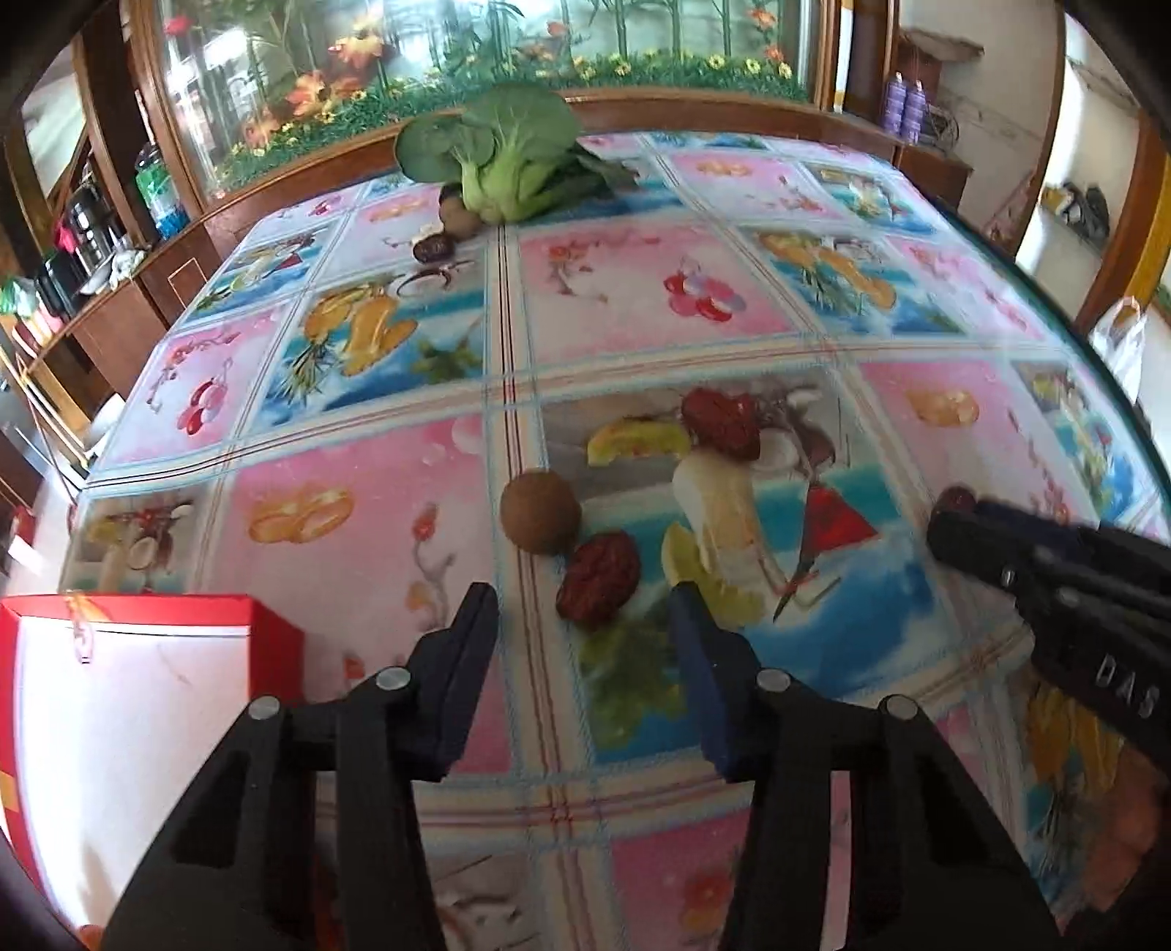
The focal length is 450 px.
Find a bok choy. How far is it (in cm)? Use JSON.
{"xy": [506, 162], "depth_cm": 22.4}
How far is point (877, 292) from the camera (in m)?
0.206
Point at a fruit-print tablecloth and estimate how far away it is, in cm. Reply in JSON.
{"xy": [352, 513], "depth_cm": 14.4}
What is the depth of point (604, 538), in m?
0.120
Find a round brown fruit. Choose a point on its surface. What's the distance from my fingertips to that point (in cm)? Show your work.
Where the fingertips would meet: at (580, 599), depth ≈ 13.1 cm
Round brown fruit: at (540, 510), depth ≈ 11.8 cm
Forward = object depth − fingertip depth = 11.8 − 13.1 = -1.3 cm
Right of the fingertips ≈ -1.0 cm
Down from the fingertips ≈ -2.7 cm
Straight-line distance = √(forward² + right² + down²) = √((-1.3)² + (-1.0)² + (-2.7)²) = 3.2 cm
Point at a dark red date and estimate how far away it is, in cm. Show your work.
Position in the image: (599, 579)
Edges: (568, 622), (629, 534)
Size in pixels = √((629 − 568)² + (622 − 534)²) = 107 px
Physical size ≈ 2.8 cm
Depth = focal length × physical size ÷ size in pixels = 450 × 2.8 ÷ 107 = 11.8 cm
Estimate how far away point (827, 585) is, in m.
0.120
